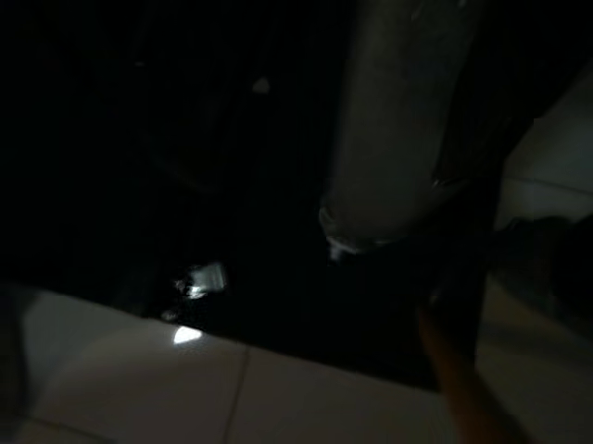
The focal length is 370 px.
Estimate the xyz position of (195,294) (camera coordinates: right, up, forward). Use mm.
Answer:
(-160, -105, 574)

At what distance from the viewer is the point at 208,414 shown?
54.9 centimetres

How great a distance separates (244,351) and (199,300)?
0.348 ft

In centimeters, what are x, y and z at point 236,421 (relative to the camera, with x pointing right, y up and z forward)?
(-9.1, -29.1, 54.7)

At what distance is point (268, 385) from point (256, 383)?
1.9 cm

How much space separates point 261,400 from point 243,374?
4.8 cm

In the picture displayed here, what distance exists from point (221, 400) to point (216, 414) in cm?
2.3

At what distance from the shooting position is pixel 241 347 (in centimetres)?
56.6

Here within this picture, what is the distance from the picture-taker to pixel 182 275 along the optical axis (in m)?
0.584

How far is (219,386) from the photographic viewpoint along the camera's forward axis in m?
0.557

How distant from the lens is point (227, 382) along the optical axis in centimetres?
55.7

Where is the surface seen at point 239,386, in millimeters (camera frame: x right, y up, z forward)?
(-88, -241, 555)

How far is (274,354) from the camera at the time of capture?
56.2 cm

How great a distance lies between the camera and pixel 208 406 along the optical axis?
0.552 metres

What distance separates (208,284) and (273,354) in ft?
0.487

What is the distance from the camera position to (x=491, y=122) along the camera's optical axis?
7.8 cm

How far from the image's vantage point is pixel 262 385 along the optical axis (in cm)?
55.4
